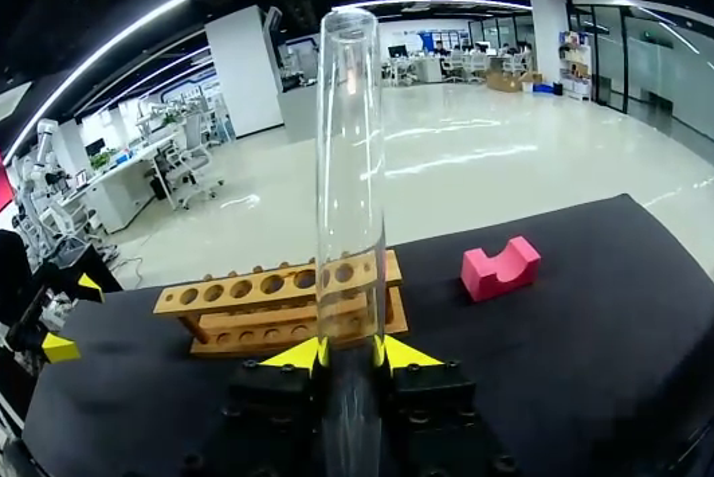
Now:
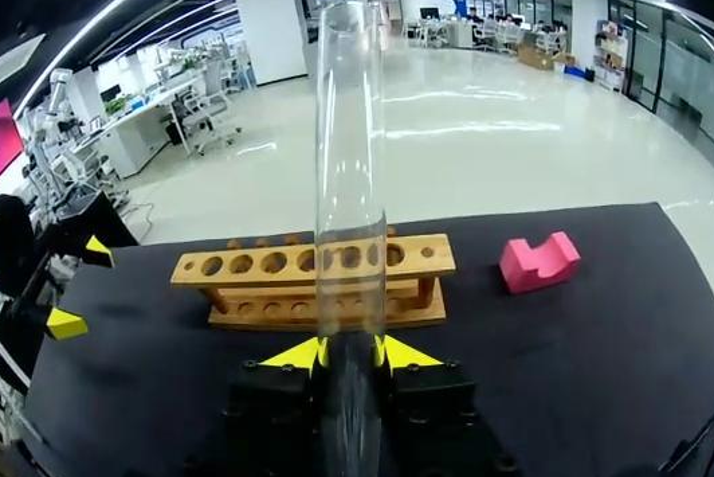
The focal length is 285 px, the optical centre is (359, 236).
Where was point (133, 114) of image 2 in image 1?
[118, 169]
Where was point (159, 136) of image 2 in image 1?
[143, 191]
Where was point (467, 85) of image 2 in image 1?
[440, 118]
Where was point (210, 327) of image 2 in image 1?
[192, 357]
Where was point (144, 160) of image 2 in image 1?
[130, 215]
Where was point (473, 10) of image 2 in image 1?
[439, 43]
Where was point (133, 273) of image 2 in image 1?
[123, 309]
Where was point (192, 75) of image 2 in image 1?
[173, 130]
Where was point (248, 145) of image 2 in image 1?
[231, 198]
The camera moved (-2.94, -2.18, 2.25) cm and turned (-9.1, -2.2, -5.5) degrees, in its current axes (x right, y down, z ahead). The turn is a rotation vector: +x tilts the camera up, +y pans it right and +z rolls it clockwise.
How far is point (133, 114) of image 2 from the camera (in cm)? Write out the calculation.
In image 1: (118, 169)
Lens distortion: too large to triangulate
Estimated depth ≈ 225.6 cm
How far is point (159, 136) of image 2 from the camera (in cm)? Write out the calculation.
In image 1: (143, 191)
Lens distortion: too large to triangulate
Estimated depth ≈ 300.9 cm
